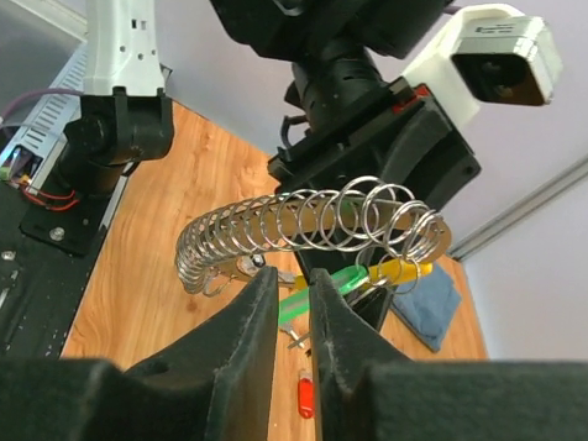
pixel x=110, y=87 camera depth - 0.45m
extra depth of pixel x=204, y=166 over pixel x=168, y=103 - 0.22m
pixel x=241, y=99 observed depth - 0.83m
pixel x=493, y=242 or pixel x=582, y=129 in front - pixel x=582, y=129
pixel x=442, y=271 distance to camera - 0.92m
